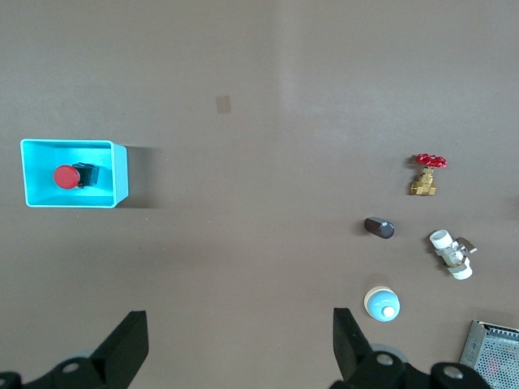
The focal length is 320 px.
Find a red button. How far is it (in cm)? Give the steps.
Pixel: (67, 177)
Edge pixels: (53, 177), (79, 177)
Size in the image = 79 − 53 = 26 px
Real size ≈ 4.0 cm
Distance = focal length × real size ÷ size in the image = 320 × 4.0 ÷ 26 = 49.2 cm
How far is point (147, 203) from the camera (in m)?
0.577
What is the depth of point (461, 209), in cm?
59.0
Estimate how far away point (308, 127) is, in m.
0.562
